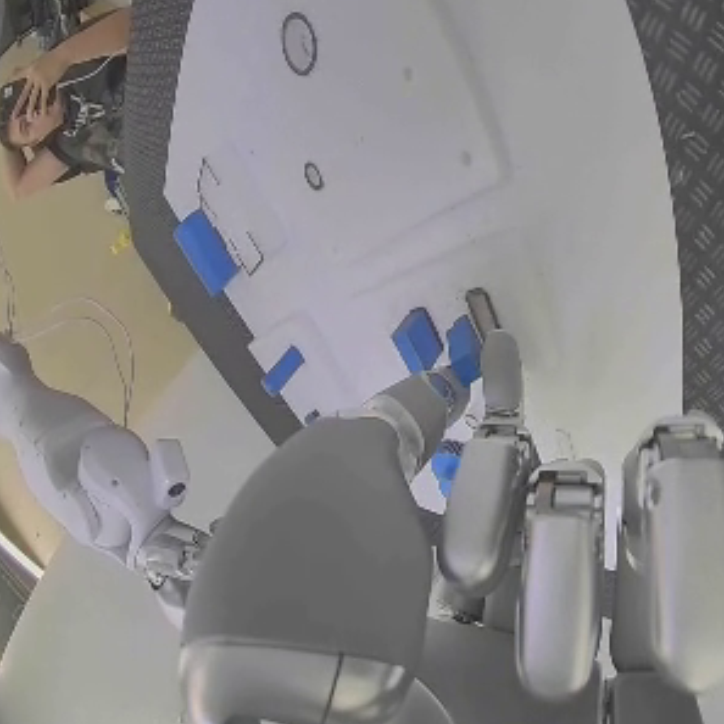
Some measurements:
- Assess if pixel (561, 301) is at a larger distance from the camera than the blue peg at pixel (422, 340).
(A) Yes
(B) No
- (B) No
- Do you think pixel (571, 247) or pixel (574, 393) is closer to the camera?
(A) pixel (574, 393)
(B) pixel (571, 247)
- (B) pixel (571, 247)
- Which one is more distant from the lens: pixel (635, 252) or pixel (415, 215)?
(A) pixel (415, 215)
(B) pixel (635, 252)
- (A) pixel (415, 215)
